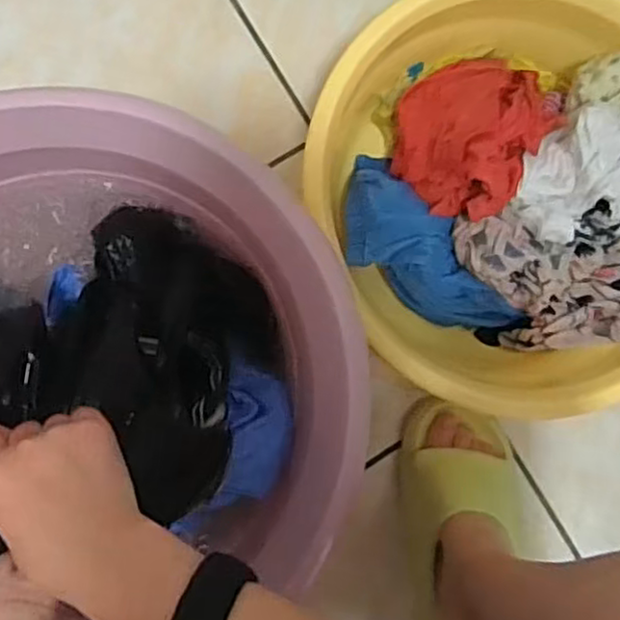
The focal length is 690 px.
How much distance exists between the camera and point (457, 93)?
2.000 feet

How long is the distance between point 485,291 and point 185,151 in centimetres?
30.6

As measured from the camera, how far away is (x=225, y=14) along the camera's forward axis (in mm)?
696

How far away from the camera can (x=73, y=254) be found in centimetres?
61.0

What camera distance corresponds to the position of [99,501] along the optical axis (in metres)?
0.361

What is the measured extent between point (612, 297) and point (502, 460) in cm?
18.4

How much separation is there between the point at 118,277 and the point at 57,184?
0.104 m

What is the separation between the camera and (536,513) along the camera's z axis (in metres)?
0.712

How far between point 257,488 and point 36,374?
0.189 m

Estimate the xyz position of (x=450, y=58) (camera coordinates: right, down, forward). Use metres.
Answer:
(0.136, -0.251, 0.675)

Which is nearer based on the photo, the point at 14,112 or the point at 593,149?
the point at 14,112

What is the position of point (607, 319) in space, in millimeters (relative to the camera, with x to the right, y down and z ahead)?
(271, 6, 648)

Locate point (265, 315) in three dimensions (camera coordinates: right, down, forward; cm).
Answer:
(-4.1, 0.3, 59.9)

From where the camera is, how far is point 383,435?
70.1 centimetres

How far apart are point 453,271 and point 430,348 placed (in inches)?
4.48

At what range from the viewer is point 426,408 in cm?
70.7

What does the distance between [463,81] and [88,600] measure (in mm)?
512

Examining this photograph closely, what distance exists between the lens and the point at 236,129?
69.1 cm

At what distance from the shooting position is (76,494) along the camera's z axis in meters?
0.362
